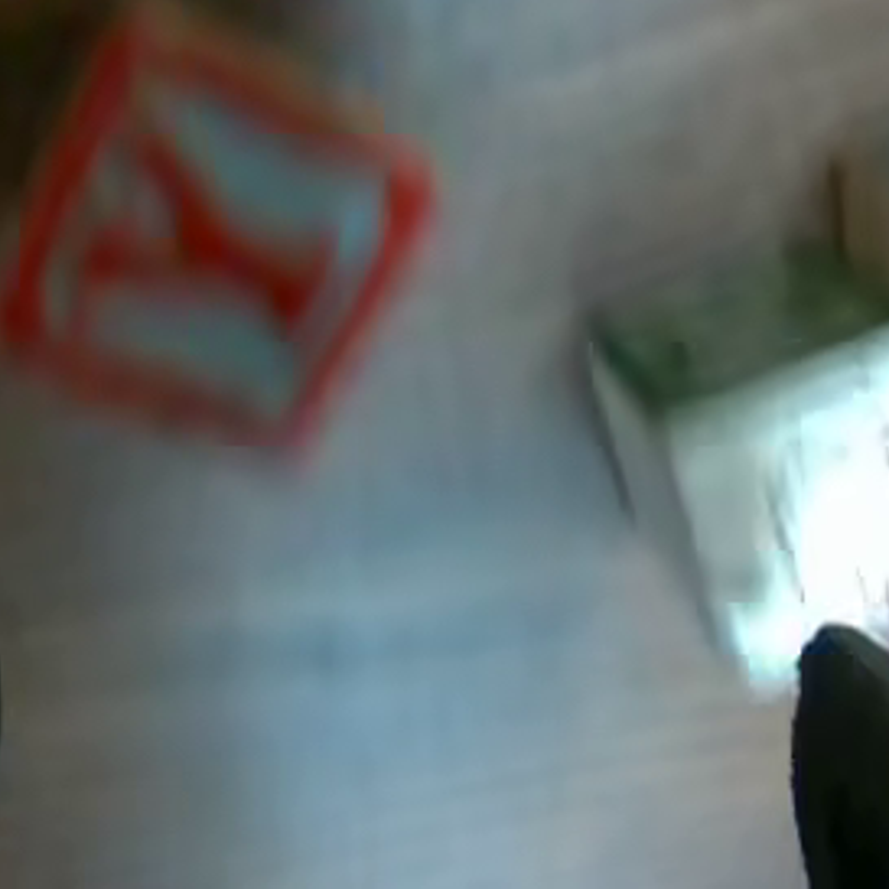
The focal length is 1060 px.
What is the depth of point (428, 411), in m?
0.126
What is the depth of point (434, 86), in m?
0.114
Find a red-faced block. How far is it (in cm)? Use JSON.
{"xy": [229, 210], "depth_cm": 8.6}
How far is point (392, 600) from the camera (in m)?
0.134
